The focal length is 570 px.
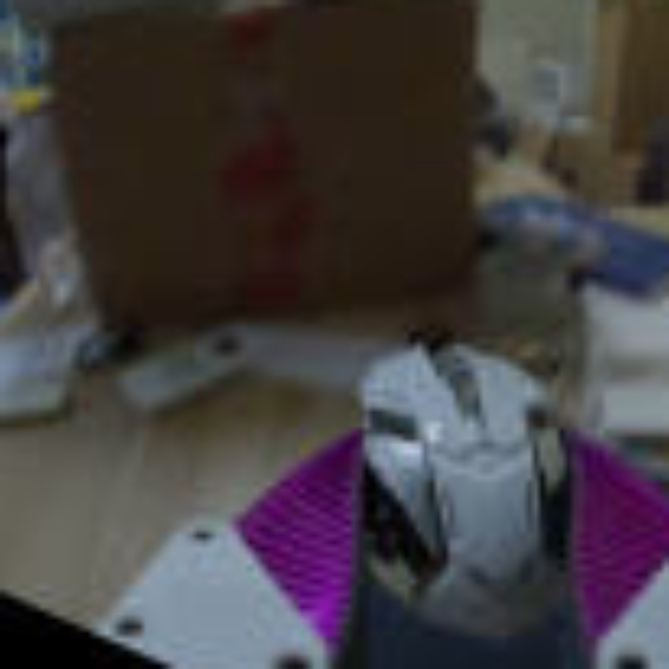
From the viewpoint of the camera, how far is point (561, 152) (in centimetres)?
235.1

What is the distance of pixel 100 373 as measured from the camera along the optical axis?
518mm

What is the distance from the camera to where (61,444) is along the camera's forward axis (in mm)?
428

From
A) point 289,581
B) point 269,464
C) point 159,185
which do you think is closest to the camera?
point 289,581

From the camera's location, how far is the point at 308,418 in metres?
0.446

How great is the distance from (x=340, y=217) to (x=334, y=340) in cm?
11.7

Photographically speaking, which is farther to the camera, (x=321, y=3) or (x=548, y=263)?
(x=548, y=263)

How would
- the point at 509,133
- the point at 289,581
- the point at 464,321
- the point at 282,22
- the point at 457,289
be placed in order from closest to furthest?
the point at 289,581
the point at 282,22
the point at 464,321
the point at 457,289
the point at 509,133

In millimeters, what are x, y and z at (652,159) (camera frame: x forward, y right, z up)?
(1624, 1059, 566)

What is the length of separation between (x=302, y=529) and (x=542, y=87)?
345.8 cm

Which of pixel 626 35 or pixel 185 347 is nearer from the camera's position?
pixel 185 347

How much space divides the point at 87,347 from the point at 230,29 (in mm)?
333

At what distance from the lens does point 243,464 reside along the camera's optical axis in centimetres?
40.7

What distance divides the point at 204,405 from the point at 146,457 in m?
0.075

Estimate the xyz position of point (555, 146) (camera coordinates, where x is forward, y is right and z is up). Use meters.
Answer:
(2.382, 1.012, 0.860)

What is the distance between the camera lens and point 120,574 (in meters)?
0.318

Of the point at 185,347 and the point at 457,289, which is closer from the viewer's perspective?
the point at 185,347

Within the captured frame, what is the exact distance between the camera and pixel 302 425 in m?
0.441

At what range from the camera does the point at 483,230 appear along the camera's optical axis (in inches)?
25.36

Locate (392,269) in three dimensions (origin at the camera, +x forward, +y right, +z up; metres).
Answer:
(0.570, 0.058, 0.065)

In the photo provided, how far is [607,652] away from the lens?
69 millimetres

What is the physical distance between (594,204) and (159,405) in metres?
2.121

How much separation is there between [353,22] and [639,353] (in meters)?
0.383
